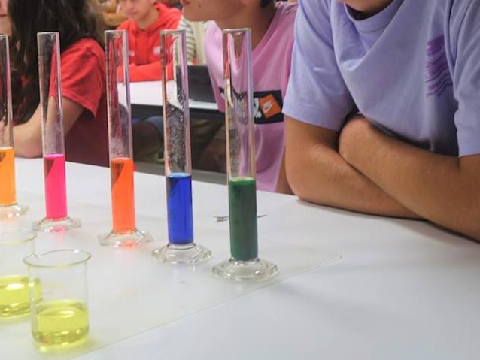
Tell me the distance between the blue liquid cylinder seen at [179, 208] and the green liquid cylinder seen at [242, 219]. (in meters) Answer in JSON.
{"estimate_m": 0.084}
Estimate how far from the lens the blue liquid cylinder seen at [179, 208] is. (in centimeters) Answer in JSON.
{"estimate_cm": 120.7}
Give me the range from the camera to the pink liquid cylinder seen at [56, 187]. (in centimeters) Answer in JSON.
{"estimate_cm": 134.8}
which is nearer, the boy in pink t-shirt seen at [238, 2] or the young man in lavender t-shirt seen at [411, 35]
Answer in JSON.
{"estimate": "young man in lavender t-shirt"}
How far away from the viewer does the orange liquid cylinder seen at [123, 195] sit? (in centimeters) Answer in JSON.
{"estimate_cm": 127.7}
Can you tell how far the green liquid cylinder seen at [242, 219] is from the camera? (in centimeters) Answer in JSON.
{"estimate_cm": 115.1}
